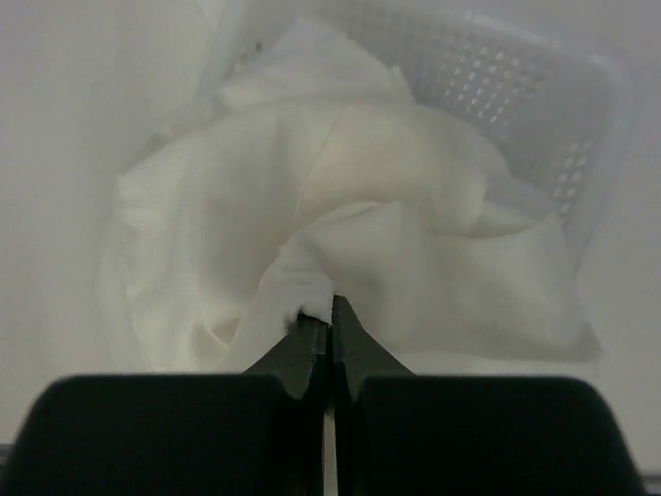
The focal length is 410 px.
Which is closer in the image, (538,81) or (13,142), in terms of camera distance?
(538,81)

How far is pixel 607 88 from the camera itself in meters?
0.237

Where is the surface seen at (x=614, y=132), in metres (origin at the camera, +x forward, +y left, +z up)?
(0.238, -0.167, 0.071)

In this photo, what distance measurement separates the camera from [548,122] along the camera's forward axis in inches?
11.28

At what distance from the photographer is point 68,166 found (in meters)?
0.389

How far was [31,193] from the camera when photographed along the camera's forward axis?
39.6cm

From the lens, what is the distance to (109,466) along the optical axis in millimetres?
30

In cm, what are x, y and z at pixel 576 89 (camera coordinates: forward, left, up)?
(25.3, -15.3, 10.3)

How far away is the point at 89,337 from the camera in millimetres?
399

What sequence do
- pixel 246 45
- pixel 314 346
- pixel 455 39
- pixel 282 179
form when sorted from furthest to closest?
1. pixel 246 45
2. pixel 455 39
3. pixel 282 179
4. pixel 314 346

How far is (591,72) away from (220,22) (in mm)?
288

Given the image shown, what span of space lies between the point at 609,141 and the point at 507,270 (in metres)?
0.129

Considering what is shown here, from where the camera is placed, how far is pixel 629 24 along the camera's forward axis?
32.6cm

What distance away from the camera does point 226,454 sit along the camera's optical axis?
31mm

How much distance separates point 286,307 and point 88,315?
0.361m

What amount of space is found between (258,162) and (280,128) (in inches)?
0.70

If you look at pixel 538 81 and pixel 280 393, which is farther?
pixel 538 81

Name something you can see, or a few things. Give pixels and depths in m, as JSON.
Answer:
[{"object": "skirt", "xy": [413, 186], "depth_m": 0.185}, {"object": "basket", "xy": [558, 114], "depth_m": 0.276}]
